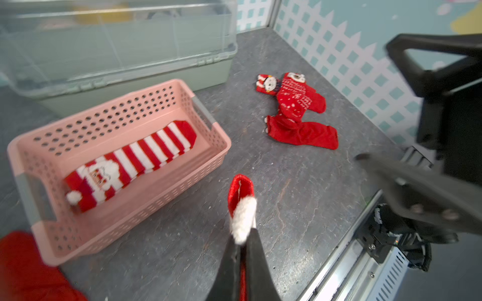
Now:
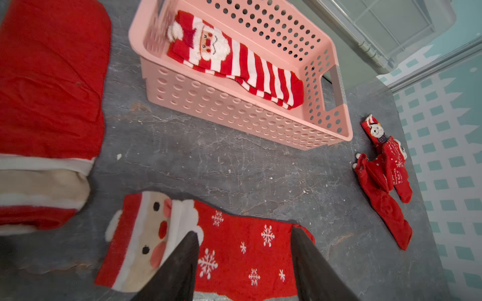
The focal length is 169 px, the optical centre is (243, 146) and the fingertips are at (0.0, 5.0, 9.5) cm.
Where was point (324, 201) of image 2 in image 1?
[257, 180]
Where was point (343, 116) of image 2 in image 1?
[218, 132]
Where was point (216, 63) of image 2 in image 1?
[116, 183]
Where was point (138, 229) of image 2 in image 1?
out of view
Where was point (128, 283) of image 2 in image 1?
out of view
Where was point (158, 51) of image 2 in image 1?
[73, 223]
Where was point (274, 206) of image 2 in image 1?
[223, 222]
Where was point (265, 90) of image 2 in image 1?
[163, 160]
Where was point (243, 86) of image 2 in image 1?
[147, 173]
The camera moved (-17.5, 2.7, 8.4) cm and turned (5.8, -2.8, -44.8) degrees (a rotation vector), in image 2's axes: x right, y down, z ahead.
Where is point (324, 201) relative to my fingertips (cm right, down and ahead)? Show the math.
Same point in image 1: (257, 180)
Lens distortion: small
With the camera's turn undone = (257, 180) rotated by (-5.8, 2.8, 44.8) degrees = (230, 200)
Parallax in x = 230 - 324 = -94 px
Pixels from centre = 230 - 243 = -13 px
Depth = (focal length * move right - pixels from centre * move ahead) / parallax = (169 * (-17.5) - (-13) * 8.4) / (-94) = (-2957.5 - (-109.2)) / (-94) = -2848.3 / (-94) = 30.3 cm
Right of the camera ≈ 14.6 cm
Down from the camera ≈ 9.3 cm
From the fingertips = (right, down, depth) - fingertips = (14.6, 9.3, 30.3) - (0.0, 5.0, 9.5) = (14.6, 4.3, 20.8) cm
Would closing now pinch that exact spot? no
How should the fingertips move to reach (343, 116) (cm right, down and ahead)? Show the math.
Same point in image 1: (218, 132)
Lens distortion: small
With the camera's turn undone = (218, 132) rotated by (-5.8, 2.8, 44.8) degrees = (236, 137)
Parallax in x = 236 - 343 = -107 px
Pixels from centre = 236 - 243 = -7 px
Depth = (focal length * move right - pixels from centre * move ahead) / parallax = (169 * (-17.5) - (-7) * 8.4) / (-107) = (-2957.5 - (-58.8)) / (-107) = -2898.7 / (-107) = 27.1 cm
Right of the camera ≈ 16.1 cm
Down from the camera ≈ -4.4 cm
From the fingertips = (right, down, depth) - fingertips = (16.1, -4.4, 27.1) - (0.0, 5.0, 9.5) = (16.1, -9.4, 17.6) cm
Would closing now pinch that exact spot? no
